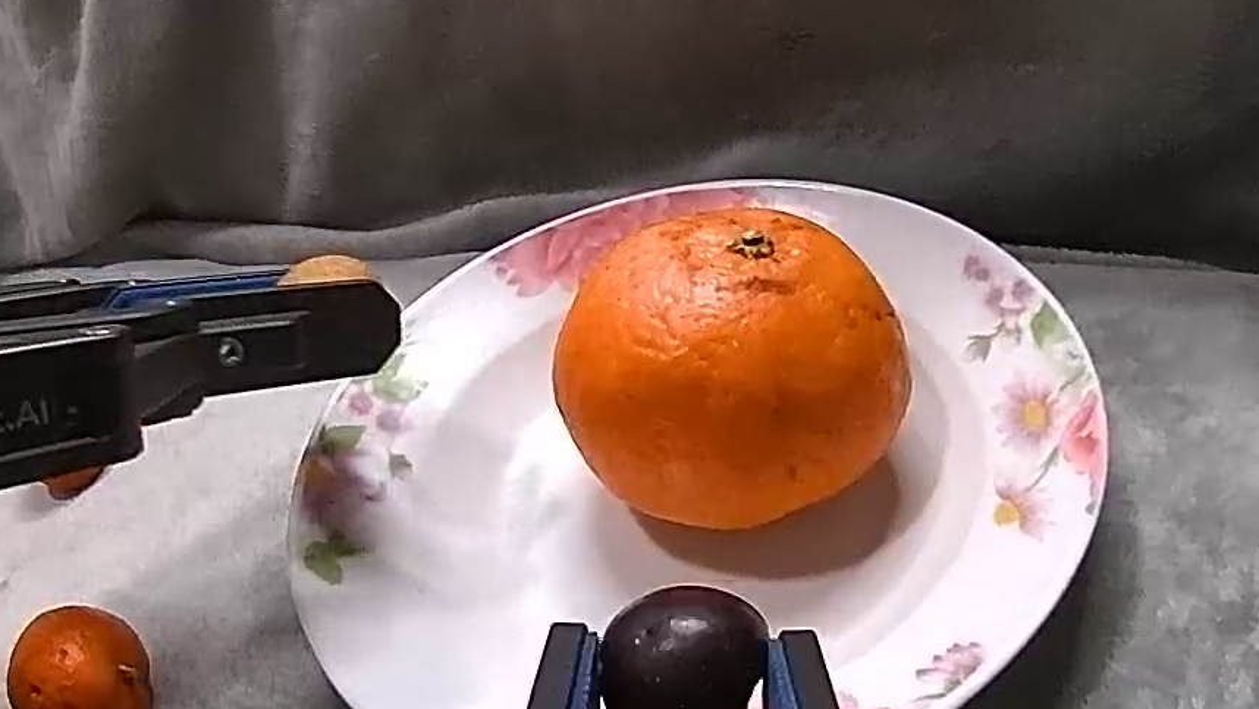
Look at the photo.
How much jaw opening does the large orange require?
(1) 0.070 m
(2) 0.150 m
1
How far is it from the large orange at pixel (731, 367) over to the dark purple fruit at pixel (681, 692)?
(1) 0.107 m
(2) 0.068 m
2
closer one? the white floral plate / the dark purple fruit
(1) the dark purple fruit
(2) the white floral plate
1
